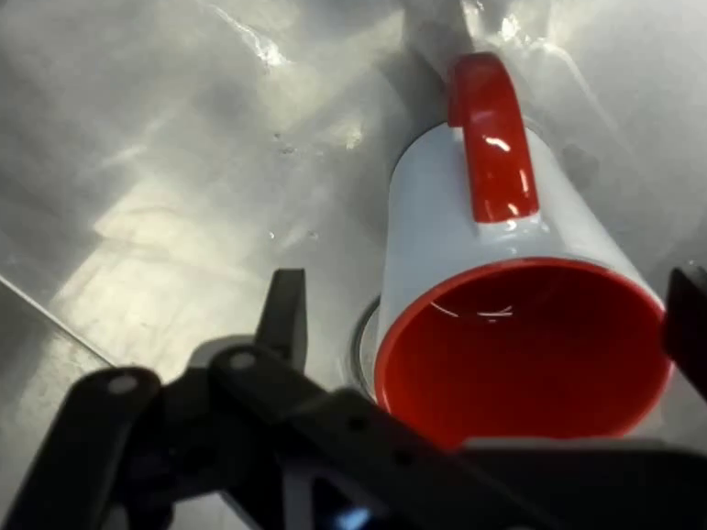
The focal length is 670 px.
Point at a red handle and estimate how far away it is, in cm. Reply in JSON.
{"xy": [483, 102], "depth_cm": 18.6}
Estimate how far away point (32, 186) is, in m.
0.291
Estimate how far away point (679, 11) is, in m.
0.248
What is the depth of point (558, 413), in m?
0.219
